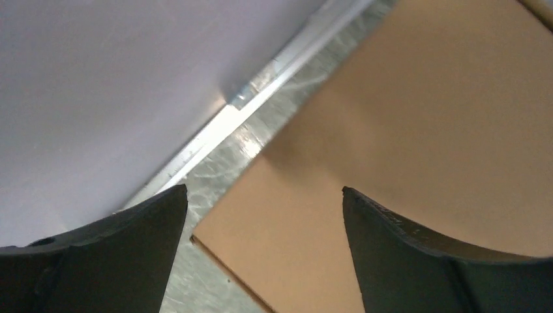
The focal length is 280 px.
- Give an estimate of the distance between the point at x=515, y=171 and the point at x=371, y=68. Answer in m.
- Around 0.101 meters, point to point.
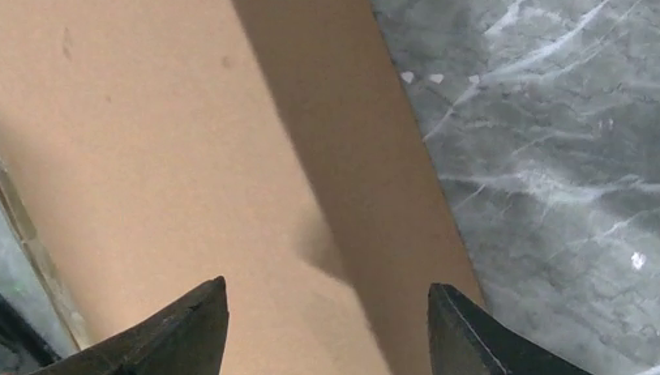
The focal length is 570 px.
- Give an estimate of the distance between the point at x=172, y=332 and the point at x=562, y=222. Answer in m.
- Around 0.127 meters, point to point.
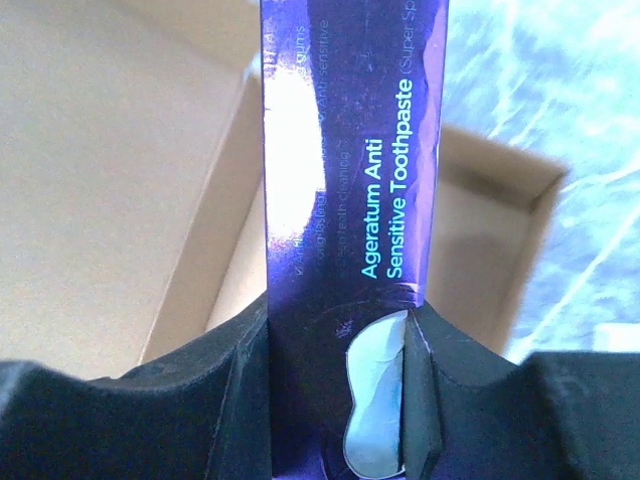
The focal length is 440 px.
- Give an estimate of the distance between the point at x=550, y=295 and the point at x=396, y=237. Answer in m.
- Around 0.238 meters, point to point.
